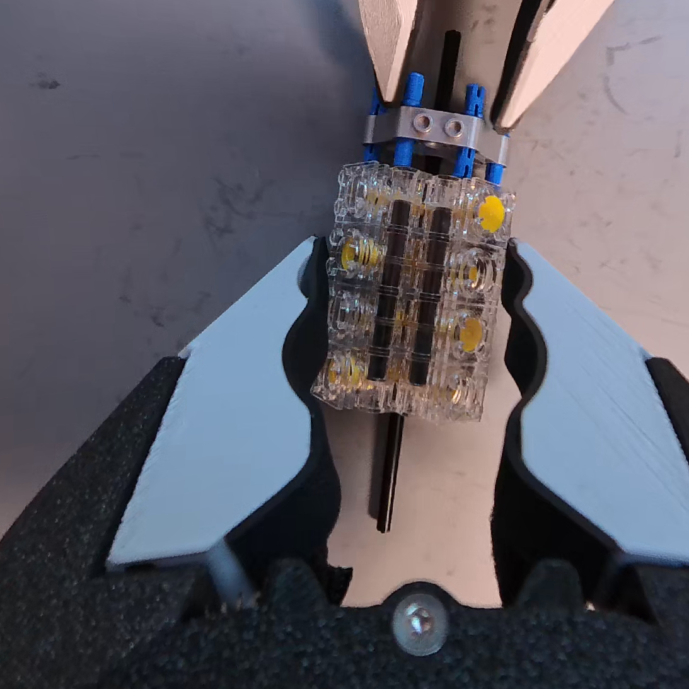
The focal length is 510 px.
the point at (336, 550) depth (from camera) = 17.3 centimetres
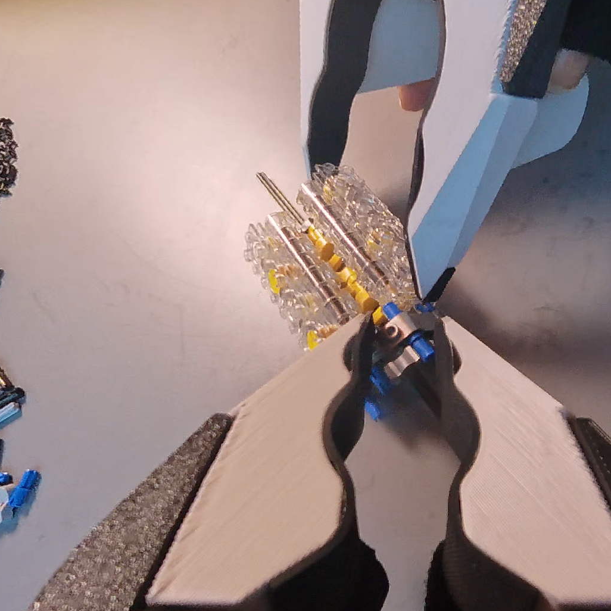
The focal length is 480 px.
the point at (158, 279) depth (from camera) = 24.9 centimetres
